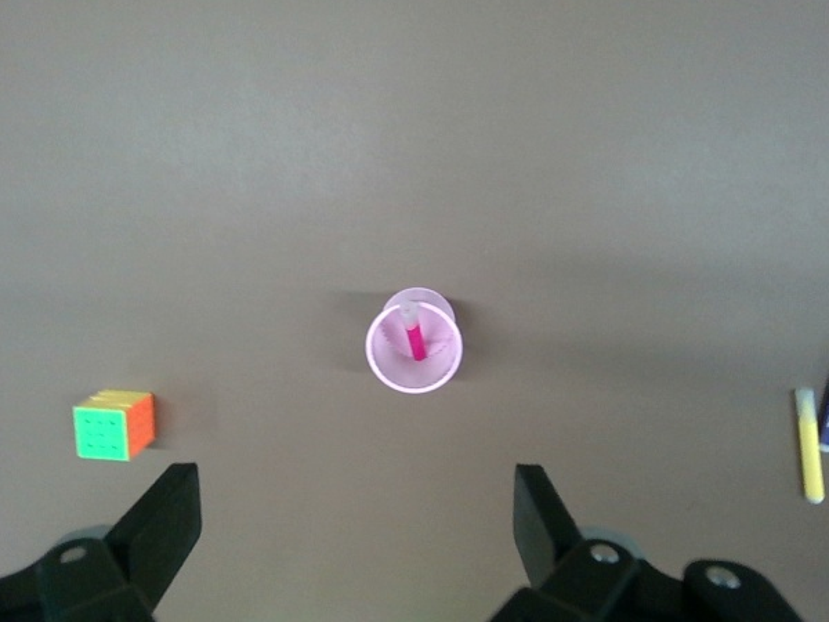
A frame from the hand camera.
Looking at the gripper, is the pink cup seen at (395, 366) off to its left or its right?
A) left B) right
B) right
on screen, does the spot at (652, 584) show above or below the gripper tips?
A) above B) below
B) below
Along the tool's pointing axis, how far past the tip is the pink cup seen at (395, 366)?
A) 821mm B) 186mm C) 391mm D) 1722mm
C) 391mm
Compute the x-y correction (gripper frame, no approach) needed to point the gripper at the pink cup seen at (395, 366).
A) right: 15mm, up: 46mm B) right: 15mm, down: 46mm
B) right: 15mm, down: 46mm
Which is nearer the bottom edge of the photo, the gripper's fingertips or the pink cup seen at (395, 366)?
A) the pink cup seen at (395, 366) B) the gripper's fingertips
B) the gripper's fingertips
